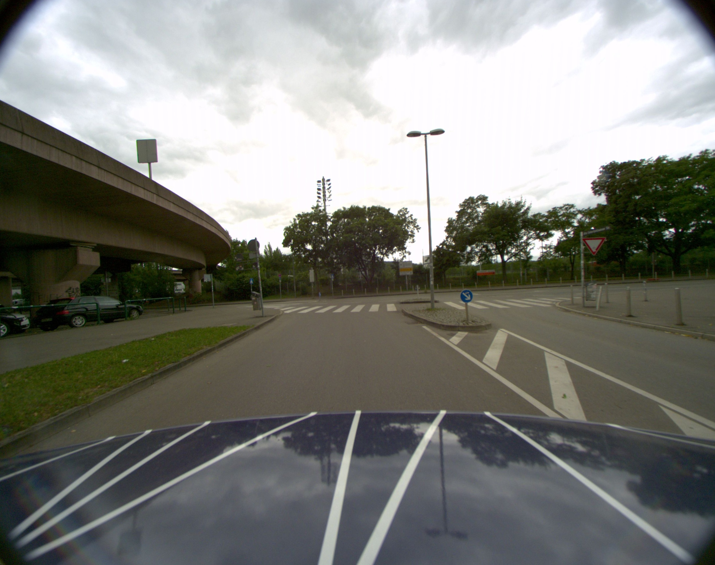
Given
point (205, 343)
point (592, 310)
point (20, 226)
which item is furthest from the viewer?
point (20, 226)

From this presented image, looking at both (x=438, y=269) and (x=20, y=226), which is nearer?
(x=20, y=226)

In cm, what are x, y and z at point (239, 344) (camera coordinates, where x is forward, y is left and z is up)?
(738, 352, -174)

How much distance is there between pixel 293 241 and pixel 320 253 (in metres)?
4.09

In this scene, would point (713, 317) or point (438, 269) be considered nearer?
point (713, 317)

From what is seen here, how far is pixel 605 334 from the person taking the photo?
660 centimetres

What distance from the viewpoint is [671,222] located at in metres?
30.8

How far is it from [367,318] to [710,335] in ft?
31.4

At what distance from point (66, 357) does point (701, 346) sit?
553 inches

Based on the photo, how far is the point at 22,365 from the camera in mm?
5422

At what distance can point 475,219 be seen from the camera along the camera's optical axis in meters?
36.5

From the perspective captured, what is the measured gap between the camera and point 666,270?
3612 centimetres

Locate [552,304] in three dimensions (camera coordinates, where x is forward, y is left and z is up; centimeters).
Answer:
(1369, -1056, -104)

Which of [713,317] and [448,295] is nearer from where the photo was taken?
[713,317]

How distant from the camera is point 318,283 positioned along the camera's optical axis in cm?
3967

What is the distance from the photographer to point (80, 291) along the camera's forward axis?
16215 mm

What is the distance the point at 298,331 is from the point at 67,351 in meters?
5.96

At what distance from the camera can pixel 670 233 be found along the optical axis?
34.5 metres

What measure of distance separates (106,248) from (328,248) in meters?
22.1

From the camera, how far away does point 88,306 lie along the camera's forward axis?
10784 millimetres

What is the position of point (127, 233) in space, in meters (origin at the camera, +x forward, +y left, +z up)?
(19.14, 17.64, 3.93)

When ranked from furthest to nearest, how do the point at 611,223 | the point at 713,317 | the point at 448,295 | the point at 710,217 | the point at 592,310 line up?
the point at 611,223, the point at 710,217, the point at 448,295, the point at 592,310, the point at 713,317

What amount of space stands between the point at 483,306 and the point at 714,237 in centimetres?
3276
